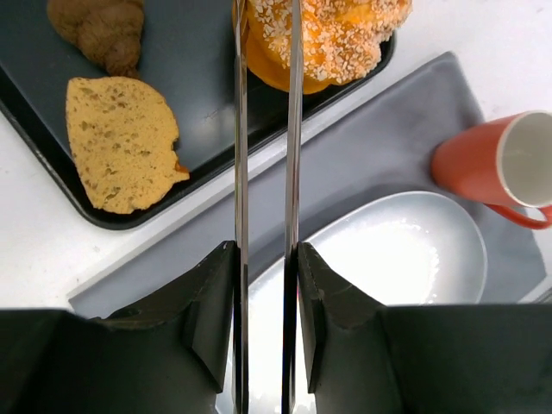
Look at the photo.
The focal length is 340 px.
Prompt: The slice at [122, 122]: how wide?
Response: 8.9 centimeters

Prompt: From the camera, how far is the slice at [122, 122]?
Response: 27.4 centimeters

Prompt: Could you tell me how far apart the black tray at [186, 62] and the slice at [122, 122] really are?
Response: 8.6 centimeters

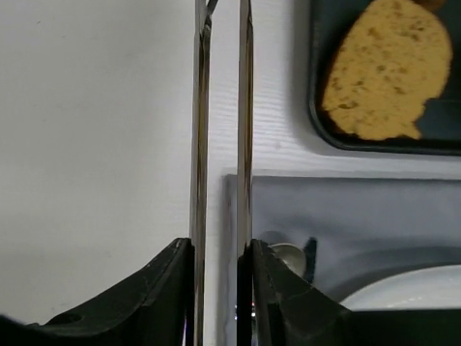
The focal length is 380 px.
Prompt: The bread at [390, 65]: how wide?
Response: 9.1 centimeters

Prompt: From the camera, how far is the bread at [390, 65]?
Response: 29.4 centimeters

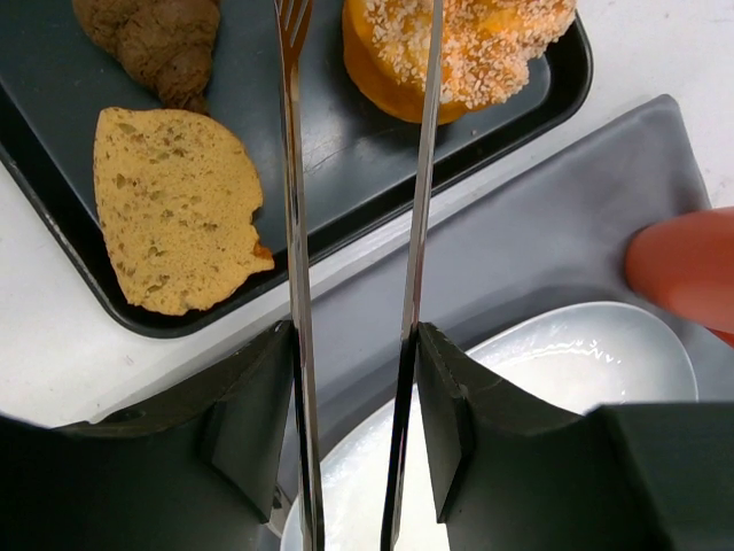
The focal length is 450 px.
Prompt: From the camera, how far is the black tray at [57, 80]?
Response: 25.2 centimeters

